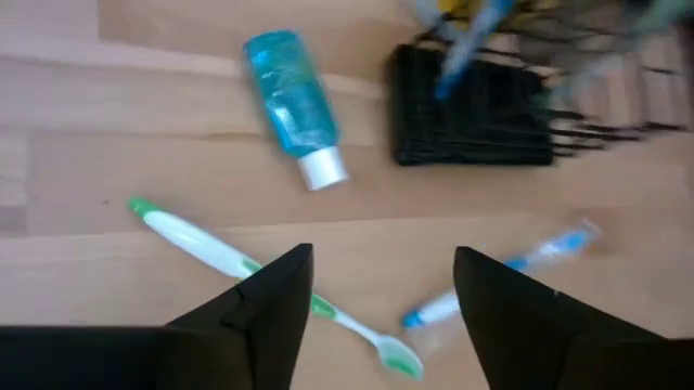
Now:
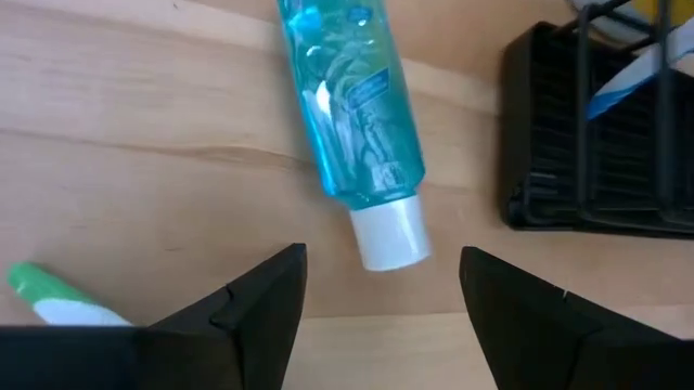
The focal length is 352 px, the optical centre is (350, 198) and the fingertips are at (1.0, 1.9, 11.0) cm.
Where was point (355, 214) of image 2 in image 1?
[300, 160]
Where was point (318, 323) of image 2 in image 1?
[286, 225]
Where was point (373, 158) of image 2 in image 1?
[307, 128]
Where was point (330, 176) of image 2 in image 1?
[285, 140]
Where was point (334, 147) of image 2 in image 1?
[285, 124]
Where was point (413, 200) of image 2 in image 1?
[333, 149]
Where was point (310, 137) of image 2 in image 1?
[272, 122]
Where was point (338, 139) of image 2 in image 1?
[288, 121]
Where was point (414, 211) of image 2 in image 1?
[333, 154]
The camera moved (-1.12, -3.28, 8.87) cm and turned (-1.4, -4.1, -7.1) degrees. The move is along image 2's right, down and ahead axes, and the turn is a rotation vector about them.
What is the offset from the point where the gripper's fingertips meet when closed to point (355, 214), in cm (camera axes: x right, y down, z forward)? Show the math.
Match in image 1: (300, 160)
Lens distortion: small
With the camera's turn undone = (300, 160) rotated by (1.4, 4.1, 7.1) degrees = (331, 147)
Parallax in y = 147 - 214 = -67 px
Pixels from centre = 147 - 198 = -51 px
Depth = (focal length · move down - pixels from centre · move ahead) / parallax = (352 · (-3.28) - (-51) · 8.87) / (-67) = (-1154.56 - (-452.37)) / (-67) = -702.19 / (-67) = 10.5 cm
Right of the camera = (x - centre x) · depth / focal length = (355 - 350) · 10.5 / 352 = 0.1 cm
Down from the camera = (y - centre y) · depth / focal length = (214 - 198) · 10.5 / 352 = 0.5 cm
Offset = (right, down, depth) - fingertips = (0.1, 0.5, 10.5) - (1.0, 1.9, 11.0) = (-0.9, -1.4, -0.5) cm
Between the fingers? maybe
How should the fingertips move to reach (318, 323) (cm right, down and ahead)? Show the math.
Match in image 1: (286, 225)
Lens distortion: small
With the camera's turn undone = (286, 225) rotated by (1.4, 4.1, 7.1) degrees = (309, 210)
Parallax in y = 210 - 323 = -113 px
Pixels from centre = 210 - 198 = 12 px
Depth = (focal length · move down - pixels from centre · move ahead) / parallax = (352 · (-3.28) - 12 · 8.87) / (-113) = (-1154.56 - 106.44) / (-113) = -1261 / (-113) = 11.2 cm
Right of the camera = (x - centre x) · depth / focal length = (318 - 350) · 11.2 / 352 = -1.0 cm
Down from the camera = (y - centre y) · depth / focal length = (323 - 198) · 11.2 / 352 = 4.0 cm
Offset = (right, down, depth) - fingertips = (-1.0, 4.0, 11.2) - (1.0, 1.9, 11.0) = (-2.0, 2.1, 0.2) cm
Between the fingers? no
